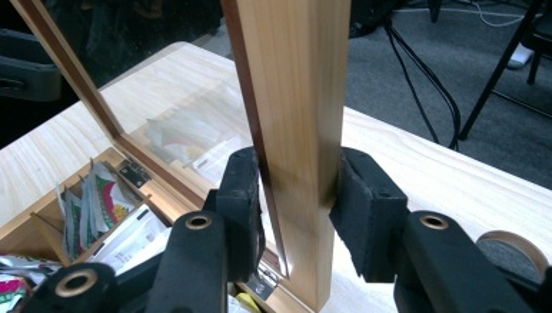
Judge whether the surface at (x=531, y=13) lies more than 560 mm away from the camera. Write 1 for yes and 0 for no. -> 1
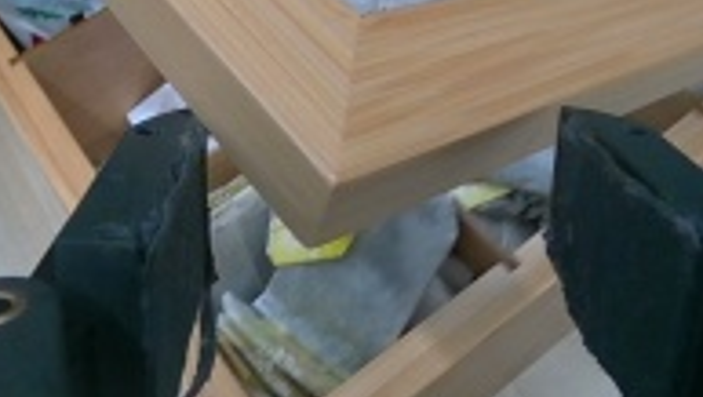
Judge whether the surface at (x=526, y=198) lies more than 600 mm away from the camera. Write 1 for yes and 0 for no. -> 0
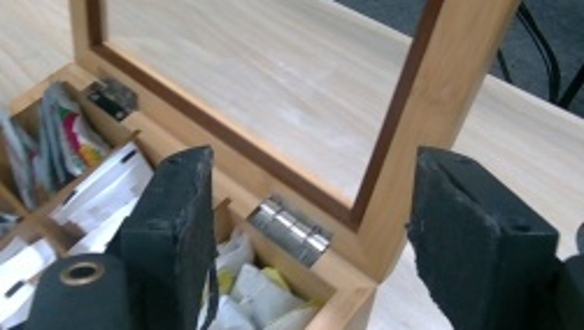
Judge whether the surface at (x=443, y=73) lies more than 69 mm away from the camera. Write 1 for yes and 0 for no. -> 1
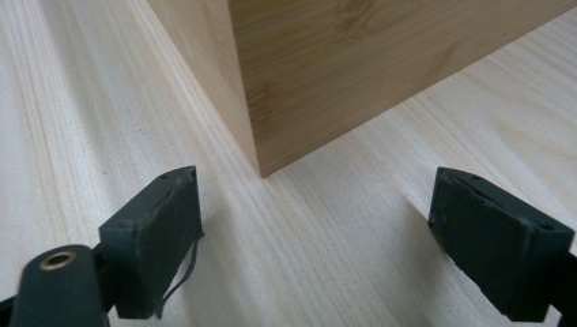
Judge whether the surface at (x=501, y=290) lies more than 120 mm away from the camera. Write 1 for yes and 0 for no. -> 0
